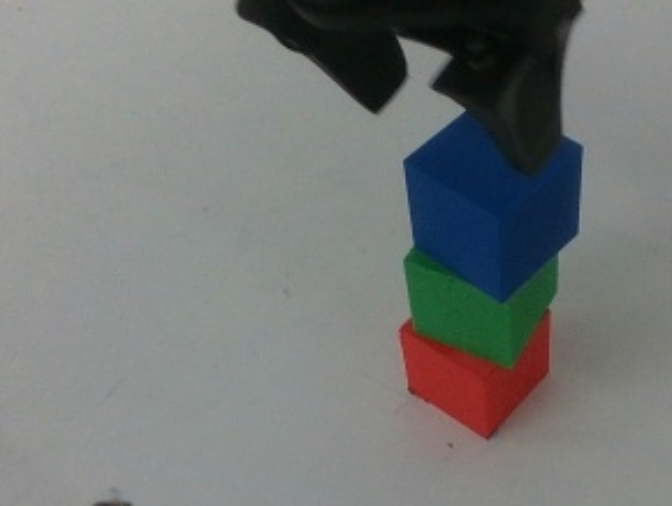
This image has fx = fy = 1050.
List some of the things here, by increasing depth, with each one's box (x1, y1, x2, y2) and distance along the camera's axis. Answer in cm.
1. blue cube: [406, 114, 584, 302]; 38.4 cm
2. green cube: [403, 248, 558, 369]; 44.6 cm
3. red cube: [401, 311, 552, 439]; 46.9 cm

